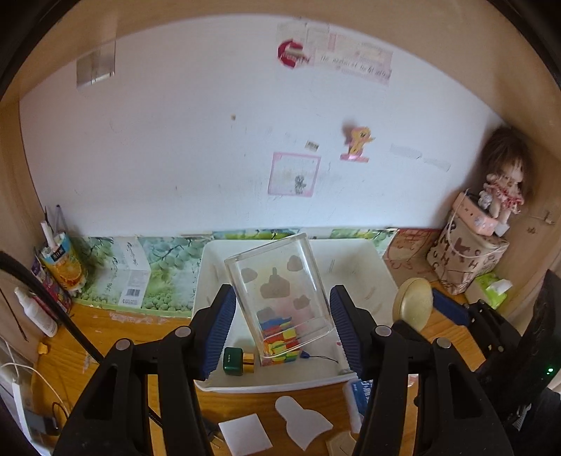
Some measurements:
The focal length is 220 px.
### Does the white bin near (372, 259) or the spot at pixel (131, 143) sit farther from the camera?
The white bin near (372, 259).

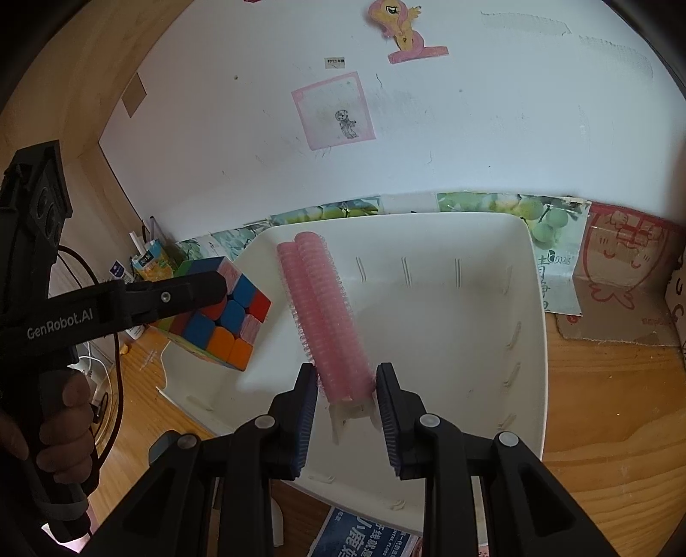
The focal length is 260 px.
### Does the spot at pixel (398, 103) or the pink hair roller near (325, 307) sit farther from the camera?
The spot at pixel (398, 103).

